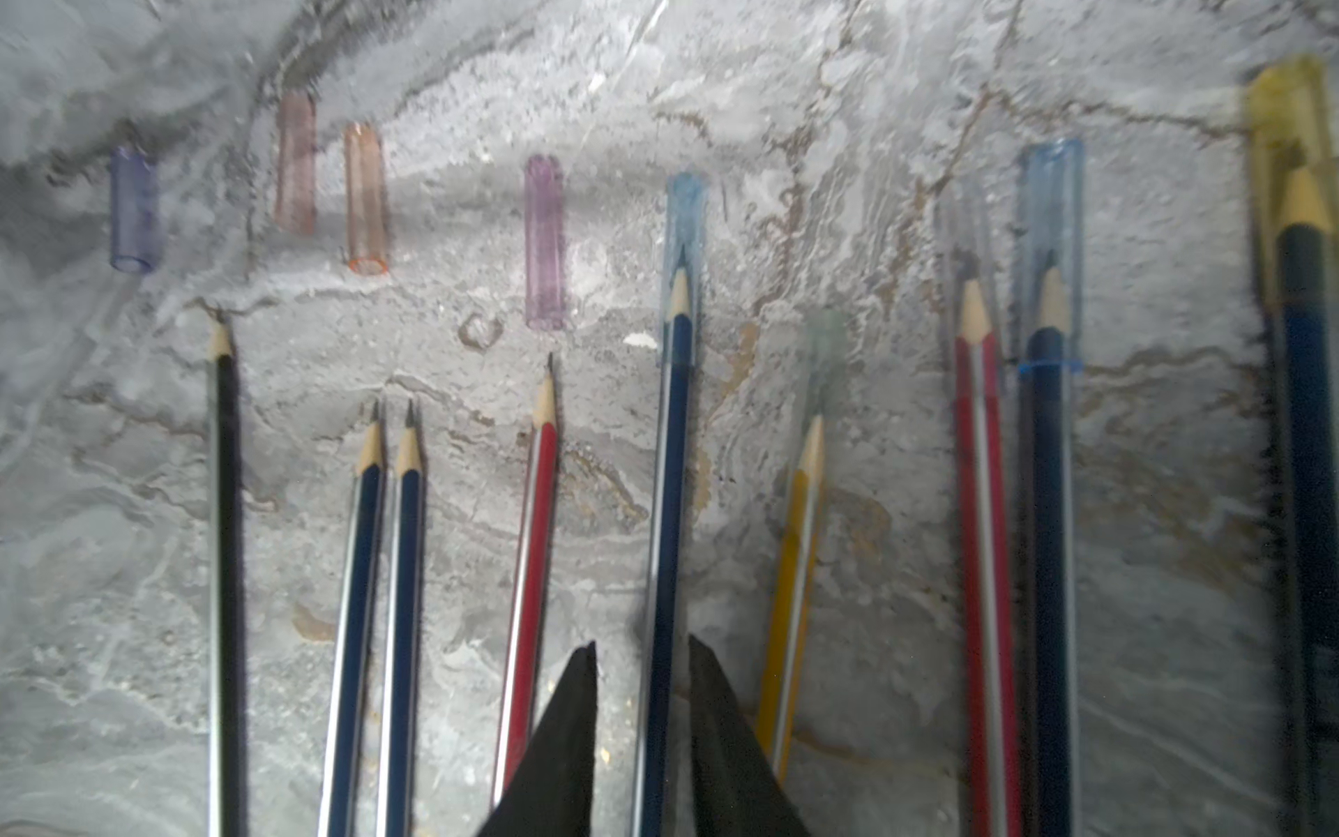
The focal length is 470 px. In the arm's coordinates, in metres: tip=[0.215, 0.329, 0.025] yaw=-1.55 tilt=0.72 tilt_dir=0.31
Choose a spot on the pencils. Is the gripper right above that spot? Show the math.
Pencils: at (402, 615)
Where the gripper would land: (665, 658)
Error right in the picture ≈ -0.072 m
Error up in the picture ≈ 0.005 m
Picture right, in the arm's axes = (cos(yaw), sin(yaw)) = (cos(-1.55), sin(-1.55)) = (0.021, -1.000)
Picture up, in the arm's axes = (-sin(yaw), cos(yaw)) = (1.000, 0.021)
Move = error right · picture right + error up · picture up = -0.072 · (0.021, -1.000) + 0.005 · (1.000, 0.021) = (0.003, 0.072) m
New position = tip + move = (0.215, 0.329) + (0.003, 0.072) = (0.218, 0.401) m
Distance to move = √(0.003² + 0.072²) = 0.072 m
Lined up (within 0.02 m)? 0.072 ≥ 0.02, so no
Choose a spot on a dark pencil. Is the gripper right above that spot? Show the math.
Dark pencil: at (671, 472)
Where the gripper would land: (665, 658)
Error right in the picture ≈ 0.002 m
Error up in the picture ≈ 0.040 m
Picture right, in the arm's axes = (cos(yaw), sin(yaw)) = (cos(-1.55), sin(-1.55)) = (0.021, -1.000)
Picture up, in the arm's axes = (-sin(yaw), cos(yaw)) = (1.000, 0.021)
Move = error right · picture right + error up · picture up = 0.002 · (0.021, -1.000) + 0.040 · (1.000, 0.021) = (0.040, -0.001) m
New position = tip + move = (0.215, 0.329) + (0.040, -0.001) = (0.255, 0.328) m
Distance to move = √(0.040² + (-0.001)²) = 0.040 m
Lined up (within 0.02 m)? 0.040 ≥ 0.02, so no
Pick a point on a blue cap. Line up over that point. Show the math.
Blue cap: at (685, 217)
Where the gripper would land: (665, 658)
Error right in the picture ≈ 0.006 m
Error up in the picture ≈ 0.104 m
Picture right, in the arm's axes = (cos(yaw), sin(yaw)) = (cos(-1.55), sin(-1.55)) = (0.021, -1.000)
Picture up, in the arm's axes = (-sin(yaw), cos(yaw)) = (1.000, 0.021)
Move = error right · picture right + error up · picture up = 0.006 · (0.021, -1.000) + 0.104 · (1.000, 0.021) = (0.104, -0.004) m
New position = tip + move = (0.215, 0.329) + (0.104, -0.004) = (0.319, 0.325) m
Distance to move = √(0.104² + (-0.004)²) = 0.104 m
Lined up already (within 0.02 m)? 0.104 ≥ 0.02, so no
